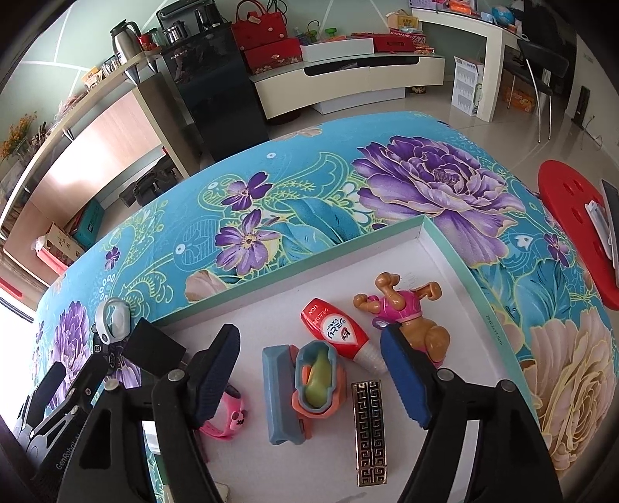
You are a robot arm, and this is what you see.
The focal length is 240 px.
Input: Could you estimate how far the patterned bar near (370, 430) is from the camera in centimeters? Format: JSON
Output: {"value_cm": 12.5}
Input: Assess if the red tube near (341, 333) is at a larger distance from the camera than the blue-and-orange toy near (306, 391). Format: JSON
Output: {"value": true}
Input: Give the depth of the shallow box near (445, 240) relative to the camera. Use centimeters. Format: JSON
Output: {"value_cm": 16.9}
